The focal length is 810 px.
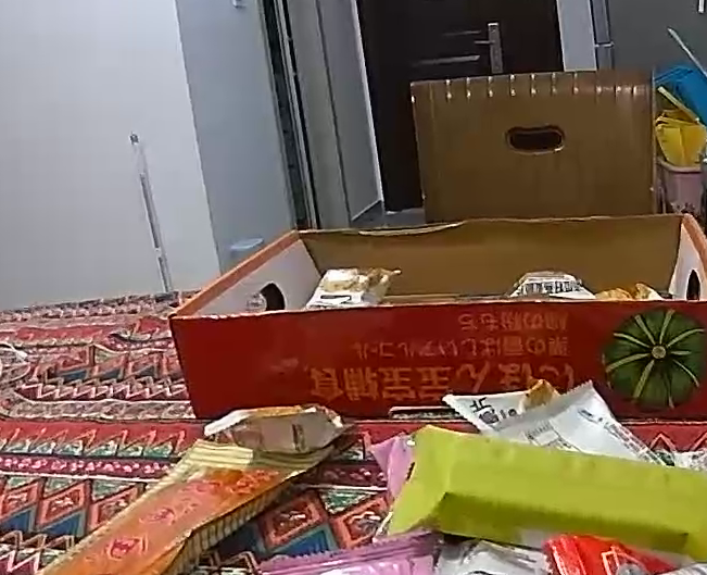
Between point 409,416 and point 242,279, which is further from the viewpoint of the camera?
point 242,279

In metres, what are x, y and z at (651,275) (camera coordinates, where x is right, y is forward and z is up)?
(0.231, 0.605, 0.015)

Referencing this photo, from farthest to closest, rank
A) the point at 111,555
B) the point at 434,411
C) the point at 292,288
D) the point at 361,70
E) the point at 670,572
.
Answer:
the point at 361,70 > the point at 292,288 > the point at 434,411 > the point at 111,555 > the point at 670,572

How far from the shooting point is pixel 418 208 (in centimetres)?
498.6

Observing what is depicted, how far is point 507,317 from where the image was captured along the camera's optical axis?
0.42 metres

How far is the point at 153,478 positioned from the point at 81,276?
2953mm

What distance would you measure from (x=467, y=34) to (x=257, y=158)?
1.86m

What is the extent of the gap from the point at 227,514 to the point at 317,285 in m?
0.35

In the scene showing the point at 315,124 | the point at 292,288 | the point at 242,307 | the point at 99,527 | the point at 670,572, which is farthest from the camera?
the point at 315,124

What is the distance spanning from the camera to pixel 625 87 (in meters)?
1.22

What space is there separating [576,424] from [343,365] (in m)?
0.15

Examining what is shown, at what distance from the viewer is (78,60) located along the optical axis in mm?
2934

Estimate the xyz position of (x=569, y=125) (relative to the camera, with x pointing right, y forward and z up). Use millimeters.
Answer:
(338, 1245, 267)

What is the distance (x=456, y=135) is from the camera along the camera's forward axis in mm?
1291

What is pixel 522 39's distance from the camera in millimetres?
4568

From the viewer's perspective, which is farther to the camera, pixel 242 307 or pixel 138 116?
pixel 138 116

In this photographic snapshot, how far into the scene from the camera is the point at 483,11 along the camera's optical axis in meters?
4.58

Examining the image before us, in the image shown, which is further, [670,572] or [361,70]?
[361,70]

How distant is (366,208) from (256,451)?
4.49 m

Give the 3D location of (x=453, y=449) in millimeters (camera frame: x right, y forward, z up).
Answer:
(39, 313, -64)

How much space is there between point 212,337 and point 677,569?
319 mm

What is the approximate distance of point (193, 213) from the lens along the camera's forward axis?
300.1 cm

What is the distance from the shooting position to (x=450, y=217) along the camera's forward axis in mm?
1307
